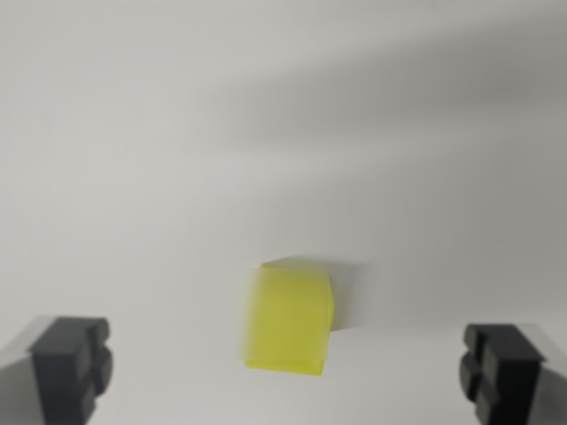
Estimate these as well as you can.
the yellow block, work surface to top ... 5.8 cm
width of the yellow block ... 5.5 cm
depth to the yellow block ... 29.7 cm
